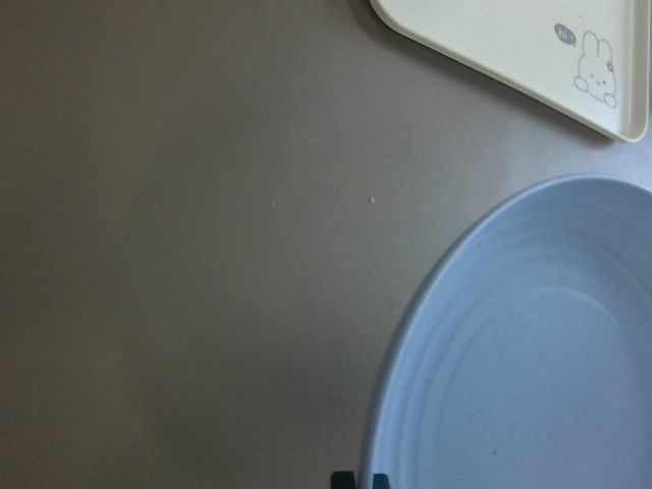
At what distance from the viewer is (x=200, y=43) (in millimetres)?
254

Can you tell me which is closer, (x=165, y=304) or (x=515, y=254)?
(x=515, y=254)

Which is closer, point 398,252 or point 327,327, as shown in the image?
point 327,327

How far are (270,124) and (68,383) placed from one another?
0.17 meters

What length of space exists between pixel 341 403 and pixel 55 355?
0.489ft

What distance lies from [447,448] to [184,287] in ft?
0.47

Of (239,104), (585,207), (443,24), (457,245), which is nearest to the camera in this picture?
(457,245)

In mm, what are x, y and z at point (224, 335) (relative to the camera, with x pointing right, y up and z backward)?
(-52, -46, -244)

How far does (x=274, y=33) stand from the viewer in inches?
10.85

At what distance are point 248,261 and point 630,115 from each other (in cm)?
39.2

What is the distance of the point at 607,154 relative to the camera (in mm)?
415

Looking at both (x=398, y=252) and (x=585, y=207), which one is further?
(x=398, y=252)

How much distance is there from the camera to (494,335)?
195 millimetres

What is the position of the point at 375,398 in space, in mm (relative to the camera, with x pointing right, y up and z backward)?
(17, -53, -164)

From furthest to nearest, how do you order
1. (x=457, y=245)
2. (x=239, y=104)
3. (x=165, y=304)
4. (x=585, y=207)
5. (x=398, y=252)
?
(x=398, y=252)
(x=239, y=104)
(x=165, y=304)
(x=585, y=207)
(x=457, y=245)

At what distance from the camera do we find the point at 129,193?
0.754ft

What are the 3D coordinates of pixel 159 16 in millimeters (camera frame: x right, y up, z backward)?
(-87, 120, -246)

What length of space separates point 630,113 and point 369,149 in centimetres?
29.6

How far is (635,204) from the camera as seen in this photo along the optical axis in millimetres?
205

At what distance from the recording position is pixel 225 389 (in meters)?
0.24

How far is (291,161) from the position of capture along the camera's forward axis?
10.72 inches

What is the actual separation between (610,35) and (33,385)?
20.53 inches

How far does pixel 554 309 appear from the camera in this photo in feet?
0.68
